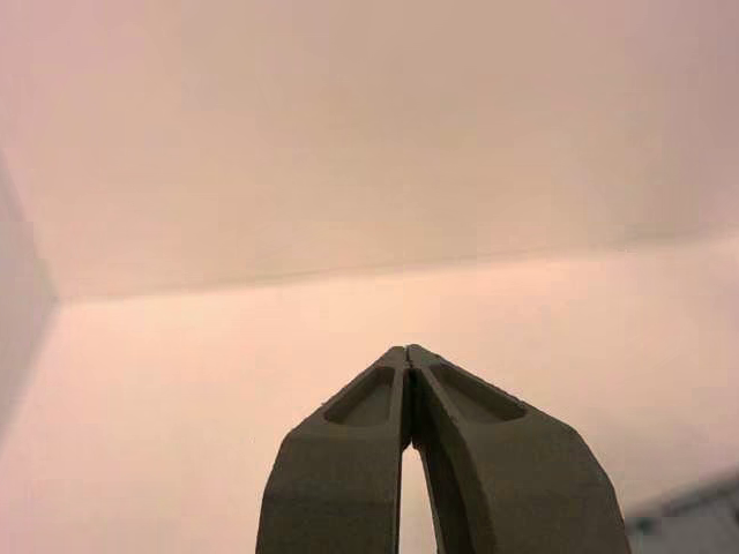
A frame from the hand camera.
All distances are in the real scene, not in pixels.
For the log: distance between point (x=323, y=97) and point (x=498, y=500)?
49.0 cm
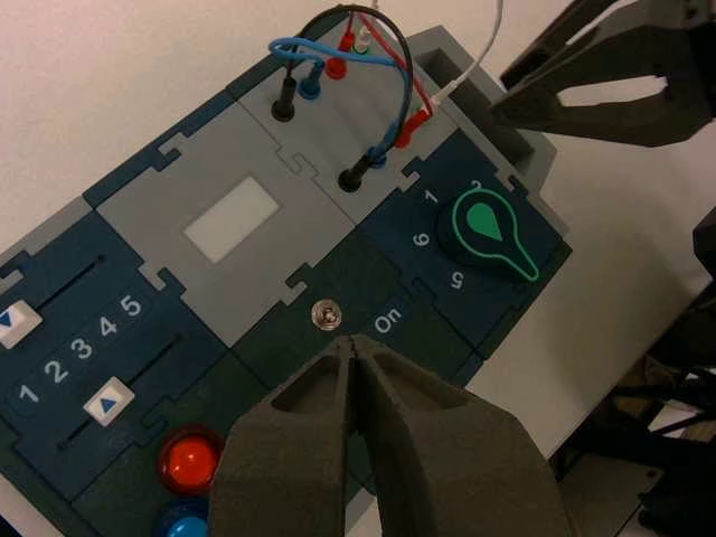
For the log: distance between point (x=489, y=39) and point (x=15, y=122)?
39.7 cm
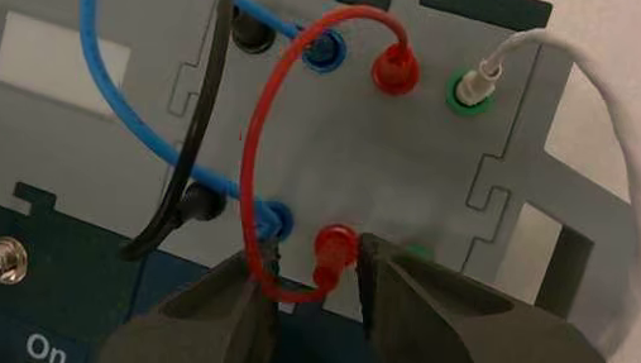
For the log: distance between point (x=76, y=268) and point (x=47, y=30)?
8.3 cm
